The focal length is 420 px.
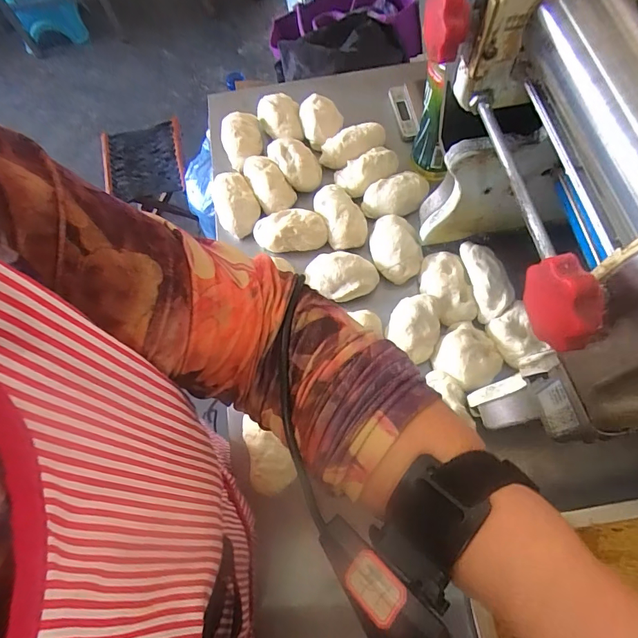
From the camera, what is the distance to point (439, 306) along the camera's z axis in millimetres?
511

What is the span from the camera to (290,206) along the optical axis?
58.1 centimetres

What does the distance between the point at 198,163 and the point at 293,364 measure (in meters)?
1.086

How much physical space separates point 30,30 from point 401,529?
2479 millimetres

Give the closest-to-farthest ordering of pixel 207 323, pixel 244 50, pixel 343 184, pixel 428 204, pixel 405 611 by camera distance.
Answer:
pixel 405 611 → pixel 207 323 → pixel 428 204 → pixel 343 184 → pixel 244 50

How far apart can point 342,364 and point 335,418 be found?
2.8 centimetres

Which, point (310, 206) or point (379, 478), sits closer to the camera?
point (379, 478)

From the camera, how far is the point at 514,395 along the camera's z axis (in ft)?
1.309

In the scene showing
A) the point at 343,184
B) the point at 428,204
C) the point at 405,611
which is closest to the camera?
the point at 405,611

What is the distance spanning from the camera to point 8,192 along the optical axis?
168 millimetres

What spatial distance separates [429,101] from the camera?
52.1 centimetres

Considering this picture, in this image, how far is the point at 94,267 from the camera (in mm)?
188

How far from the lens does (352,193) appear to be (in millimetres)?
585

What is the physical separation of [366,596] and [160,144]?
4.780 feet

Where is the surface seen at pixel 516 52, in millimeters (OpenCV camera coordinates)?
(141, -191, 298)

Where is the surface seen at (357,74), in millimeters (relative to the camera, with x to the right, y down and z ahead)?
(65, -411, 701)

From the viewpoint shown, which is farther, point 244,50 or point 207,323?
point 244,50

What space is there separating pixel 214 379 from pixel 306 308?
68 millimetres

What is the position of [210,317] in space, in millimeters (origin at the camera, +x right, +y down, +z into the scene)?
(-57, -1, 220)

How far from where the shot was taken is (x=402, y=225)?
554 millimetres

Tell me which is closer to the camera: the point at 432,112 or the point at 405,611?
the point at 405,611

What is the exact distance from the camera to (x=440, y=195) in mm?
492

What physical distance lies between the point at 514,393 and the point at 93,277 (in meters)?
0.369
